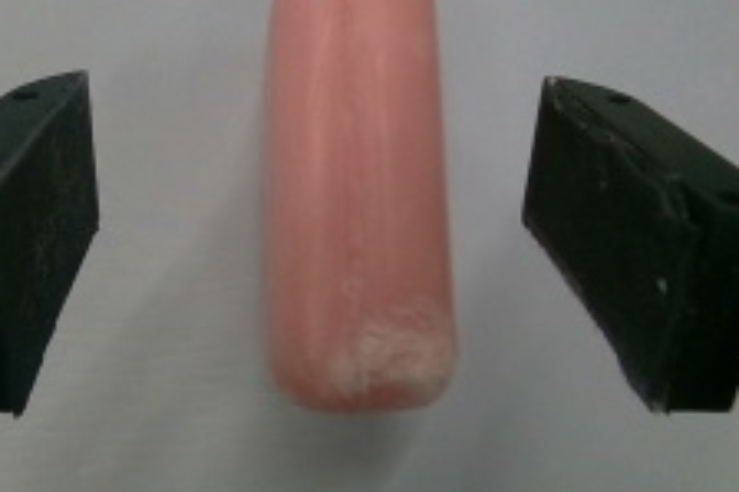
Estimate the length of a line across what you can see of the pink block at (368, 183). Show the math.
Actual span ≈ 2.9 cm
Edge pixels: (268, 183), (443, 183)
Span in pixels = 443 - 268 = 175 px
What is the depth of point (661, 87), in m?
0.18
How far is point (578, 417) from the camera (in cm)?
15.5
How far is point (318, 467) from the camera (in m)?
0.15
